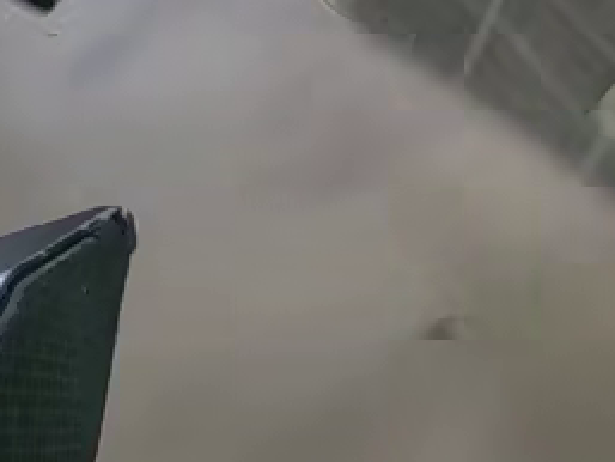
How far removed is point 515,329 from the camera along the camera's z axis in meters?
0.24

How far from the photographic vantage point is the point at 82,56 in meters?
0.29

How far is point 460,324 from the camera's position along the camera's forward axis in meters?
0.24

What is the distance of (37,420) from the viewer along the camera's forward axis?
0.262 feet

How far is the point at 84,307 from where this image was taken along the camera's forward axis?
92mm

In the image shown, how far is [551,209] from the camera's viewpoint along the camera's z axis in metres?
0.26

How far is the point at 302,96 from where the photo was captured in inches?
11.19

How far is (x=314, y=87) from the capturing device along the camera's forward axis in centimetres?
28.6
